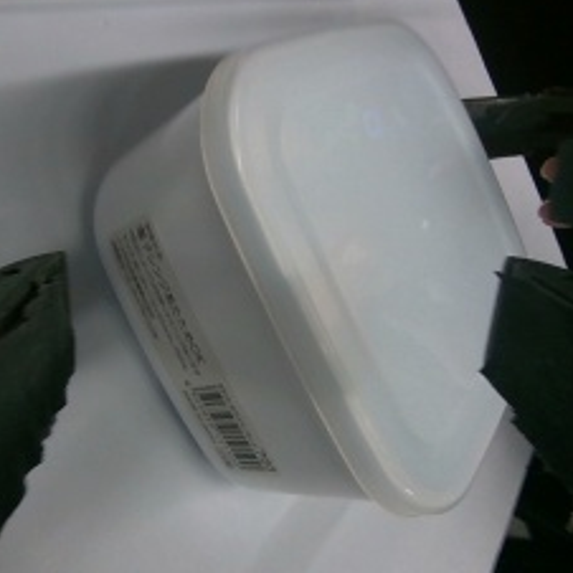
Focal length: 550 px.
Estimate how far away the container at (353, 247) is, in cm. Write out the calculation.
Real size ≈ 10.6 cm
Edge pixels: (223, 62), (438, 513)
Apparent size = √((438 − 223)² + (513 − 62)²) = 500 px
Depth = focal length × real size / apparent size = 550 × 10.6 / 500 = 11.7 cm
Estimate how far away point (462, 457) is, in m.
0.130
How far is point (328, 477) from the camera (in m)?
0.122
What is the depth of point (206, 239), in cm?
11.2
